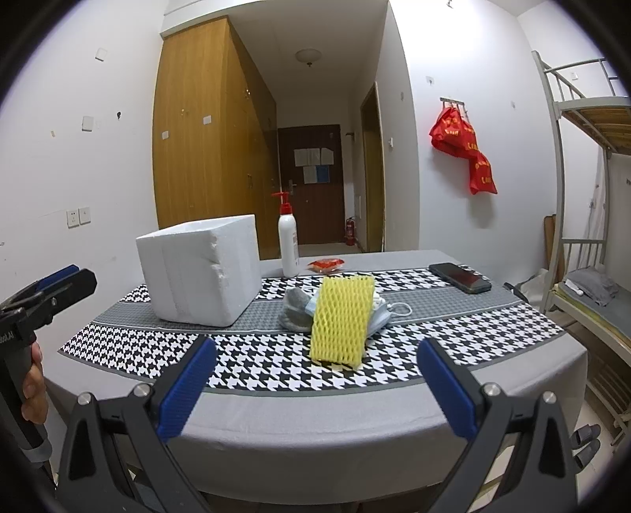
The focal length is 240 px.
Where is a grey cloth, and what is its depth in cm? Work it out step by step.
Pixel: (294, 319)
Opposite edges: (293, 331), (301, 290)
Span in pixels = sqrt((301 - 293)**2 + (331 - 290)**2) = 42 px
Real span ~ 6.3 cm
Distance = focal length * real span / span in pixels = 240 * 6.3 / 42 = 36.0 cm
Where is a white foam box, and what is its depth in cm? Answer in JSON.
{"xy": [200, 268], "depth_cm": 33.4}
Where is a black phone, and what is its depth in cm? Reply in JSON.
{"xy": [472, 283], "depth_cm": 42.8}
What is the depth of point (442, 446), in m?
0.168
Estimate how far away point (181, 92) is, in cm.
121.0
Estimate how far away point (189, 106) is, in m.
1.257
